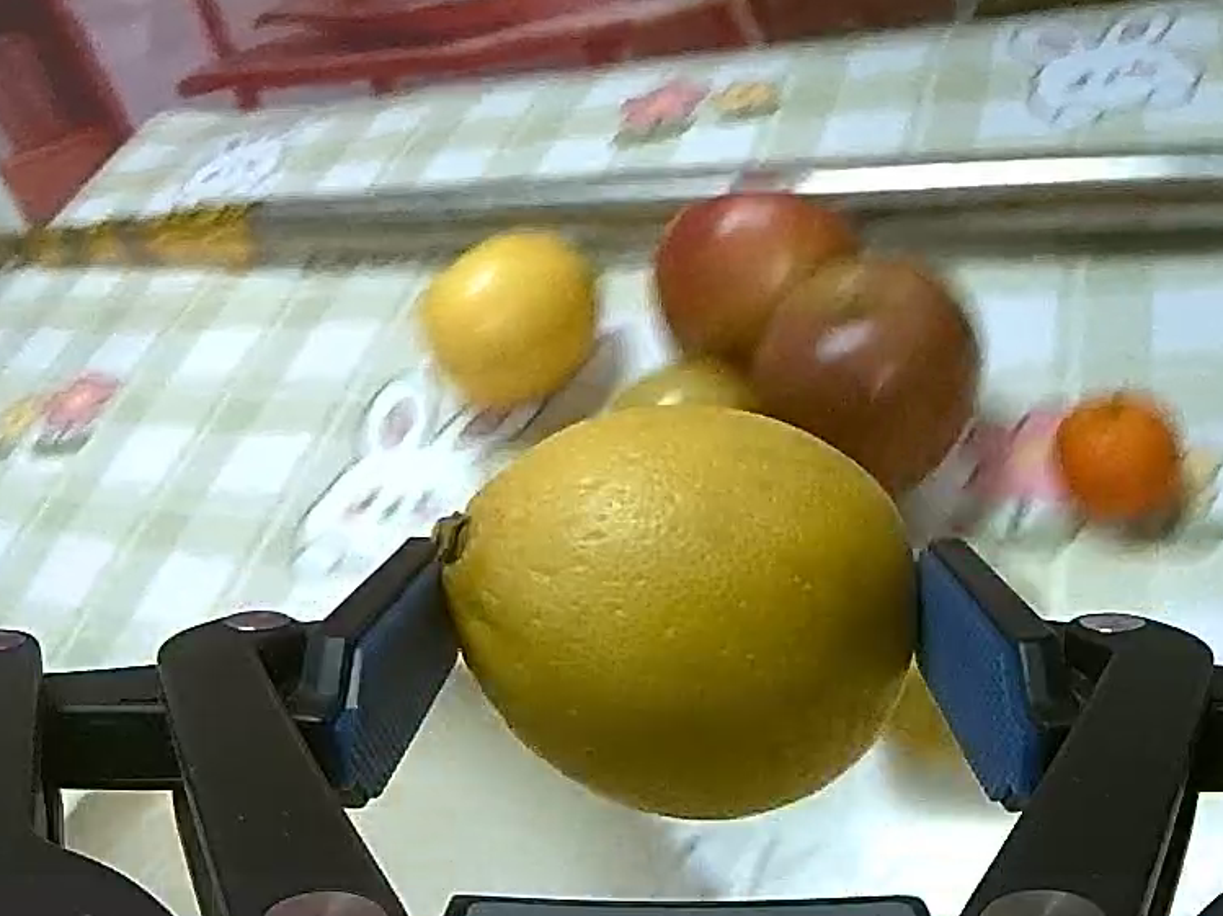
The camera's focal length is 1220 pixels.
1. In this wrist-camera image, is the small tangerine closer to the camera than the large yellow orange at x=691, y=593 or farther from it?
farther
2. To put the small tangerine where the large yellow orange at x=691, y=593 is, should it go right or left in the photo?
left
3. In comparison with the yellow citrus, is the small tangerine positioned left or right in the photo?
right
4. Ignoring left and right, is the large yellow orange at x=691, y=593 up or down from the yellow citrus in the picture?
down
